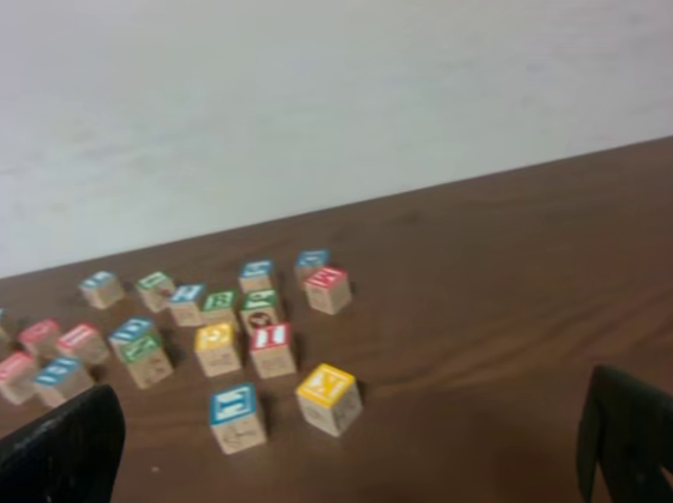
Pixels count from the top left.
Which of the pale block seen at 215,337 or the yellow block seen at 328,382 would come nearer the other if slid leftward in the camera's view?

The yellow block

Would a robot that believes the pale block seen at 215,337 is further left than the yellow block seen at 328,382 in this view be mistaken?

No

